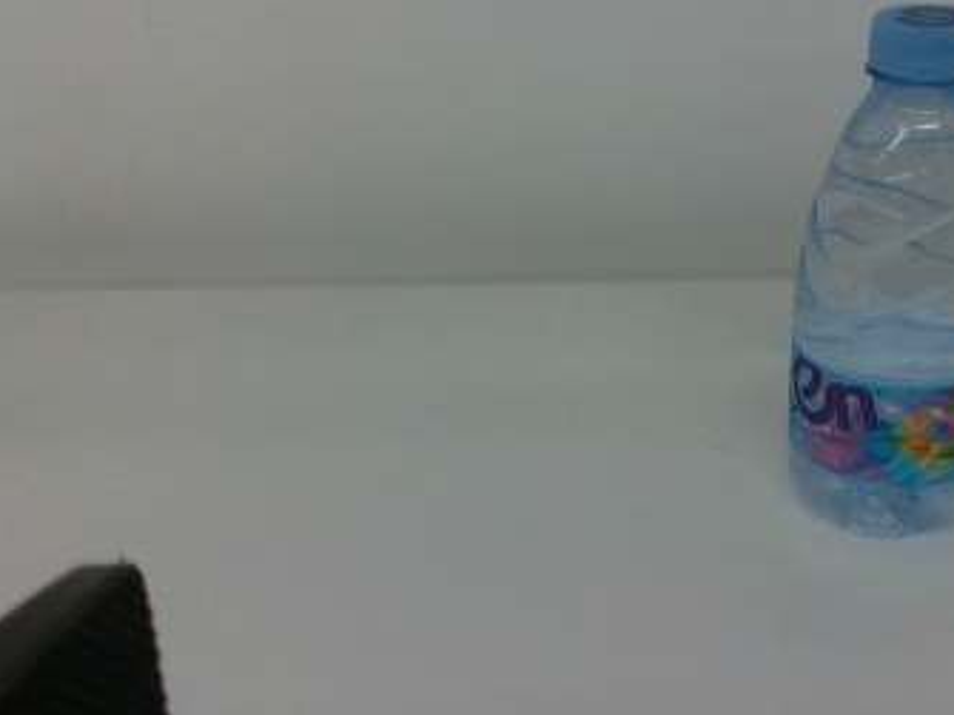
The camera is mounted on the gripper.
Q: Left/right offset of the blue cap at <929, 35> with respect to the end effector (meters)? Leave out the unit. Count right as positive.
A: 0.089
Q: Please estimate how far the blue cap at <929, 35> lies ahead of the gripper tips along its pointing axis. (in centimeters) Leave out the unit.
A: 26.2
